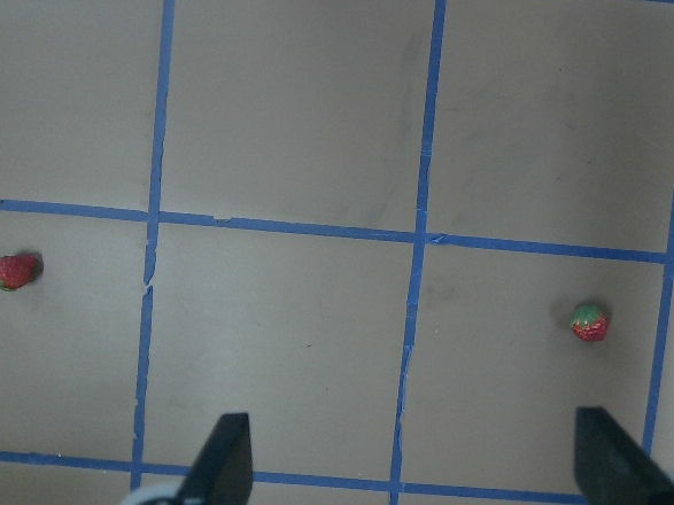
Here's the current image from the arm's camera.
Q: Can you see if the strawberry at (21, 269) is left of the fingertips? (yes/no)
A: yes
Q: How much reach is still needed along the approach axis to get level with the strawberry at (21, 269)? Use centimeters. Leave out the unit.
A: 30.1
